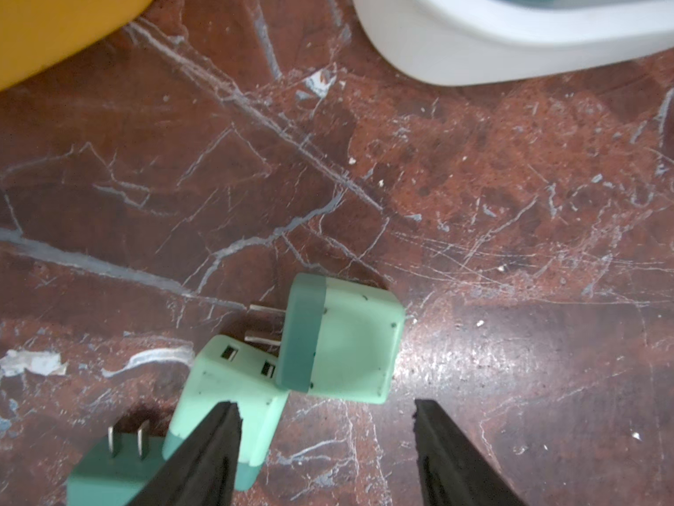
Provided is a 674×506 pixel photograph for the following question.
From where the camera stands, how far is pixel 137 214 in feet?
0.425

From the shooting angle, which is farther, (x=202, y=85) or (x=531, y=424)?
(x=531, y=424)

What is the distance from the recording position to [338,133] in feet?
0.416

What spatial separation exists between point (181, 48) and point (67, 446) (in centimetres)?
18.7

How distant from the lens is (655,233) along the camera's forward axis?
138 millimetres

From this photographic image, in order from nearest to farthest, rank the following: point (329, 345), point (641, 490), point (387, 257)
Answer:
point (329, 345) → point (387, 257) → point (641, 490)

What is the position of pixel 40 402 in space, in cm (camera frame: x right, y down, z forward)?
(-14.7, 6.9, 14.2)

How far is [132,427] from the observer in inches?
5.72

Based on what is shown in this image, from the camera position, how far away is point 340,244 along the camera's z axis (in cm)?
13.5

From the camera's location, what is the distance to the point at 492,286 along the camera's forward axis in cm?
14.0

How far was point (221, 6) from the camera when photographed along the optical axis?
0.118 m

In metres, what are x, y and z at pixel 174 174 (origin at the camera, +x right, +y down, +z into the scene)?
(-0.072, -0.032, 0.127)

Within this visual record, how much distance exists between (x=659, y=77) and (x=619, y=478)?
0.178 meters

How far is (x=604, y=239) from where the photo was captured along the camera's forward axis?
0.452ft

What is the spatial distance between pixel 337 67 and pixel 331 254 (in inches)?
2.93

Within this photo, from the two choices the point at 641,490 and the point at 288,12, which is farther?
the point at 641,490

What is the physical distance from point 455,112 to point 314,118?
0.197 ft

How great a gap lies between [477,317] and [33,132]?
21.2 cm

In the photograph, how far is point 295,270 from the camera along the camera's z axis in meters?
0.136

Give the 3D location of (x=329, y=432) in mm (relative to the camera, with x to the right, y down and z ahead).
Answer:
(-4, 84, 149)

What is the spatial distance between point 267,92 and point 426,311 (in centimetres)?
11.5

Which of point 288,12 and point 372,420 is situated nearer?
point 288,12

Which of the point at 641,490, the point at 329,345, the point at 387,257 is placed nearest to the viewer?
the point at 329,345
